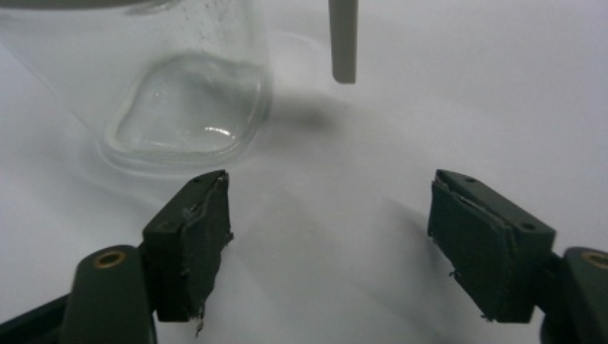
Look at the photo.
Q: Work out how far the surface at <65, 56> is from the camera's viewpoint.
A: About 0.174 m.
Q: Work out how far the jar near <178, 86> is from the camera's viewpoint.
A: About 0.156 m.
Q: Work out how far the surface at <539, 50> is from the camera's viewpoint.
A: About 0.159 m.
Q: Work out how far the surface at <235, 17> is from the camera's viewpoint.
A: About 0.187 m.
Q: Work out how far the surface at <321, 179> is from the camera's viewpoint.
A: About 0.124 m.
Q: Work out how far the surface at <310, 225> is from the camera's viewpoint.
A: About 0.114 m.
